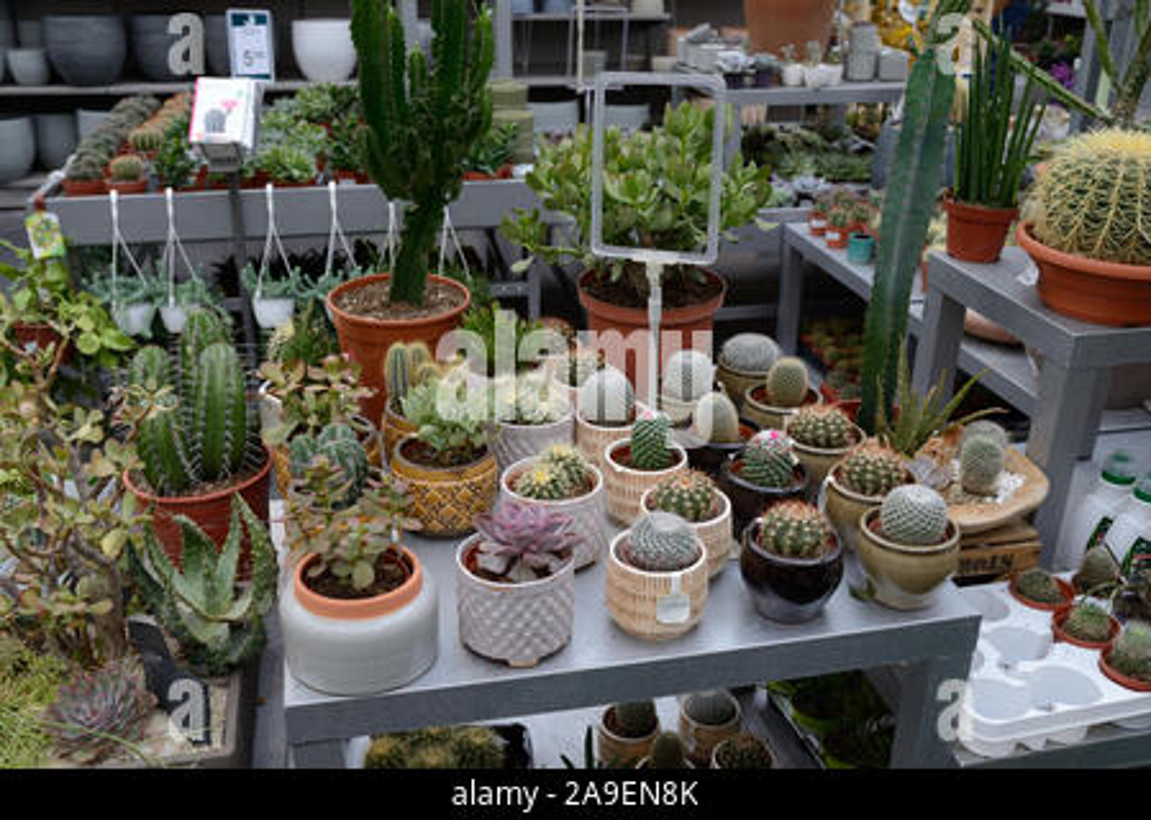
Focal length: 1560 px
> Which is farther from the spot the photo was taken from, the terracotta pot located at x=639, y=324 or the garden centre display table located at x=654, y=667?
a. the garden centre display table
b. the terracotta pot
b.
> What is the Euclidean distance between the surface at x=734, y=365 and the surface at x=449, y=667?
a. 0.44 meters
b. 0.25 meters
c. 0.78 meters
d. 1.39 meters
c.
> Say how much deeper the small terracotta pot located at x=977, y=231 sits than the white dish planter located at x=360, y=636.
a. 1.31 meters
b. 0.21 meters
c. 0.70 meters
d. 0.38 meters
c.
